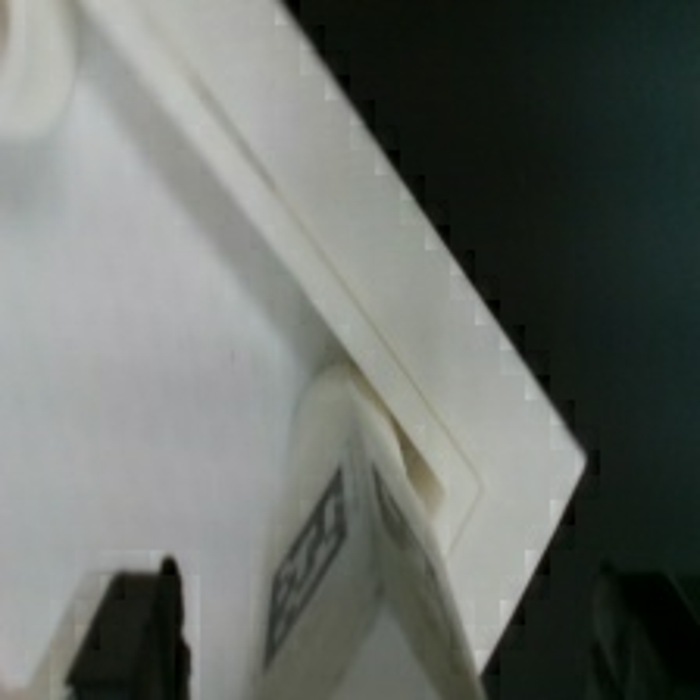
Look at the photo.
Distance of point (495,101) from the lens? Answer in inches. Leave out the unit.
5.8
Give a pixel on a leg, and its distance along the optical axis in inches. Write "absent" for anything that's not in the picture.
(339,551), 3.2 inches
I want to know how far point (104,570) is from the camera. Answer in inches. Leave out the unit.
6.1
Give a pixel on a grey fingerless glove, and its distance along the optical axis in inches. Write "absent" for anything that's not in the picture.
absent
